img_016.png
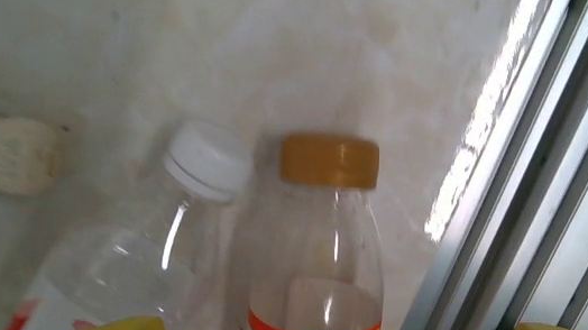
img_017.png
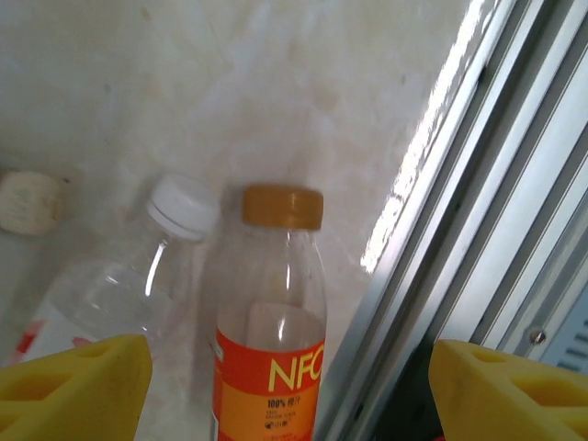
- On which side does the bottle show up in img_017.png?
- Left.
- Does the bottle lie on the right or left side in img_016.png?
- Left.
